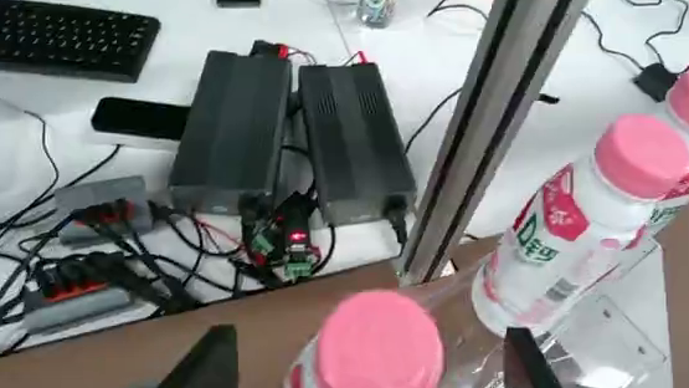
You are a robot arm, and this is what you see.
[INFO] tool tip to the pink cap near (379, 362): 0.5 in
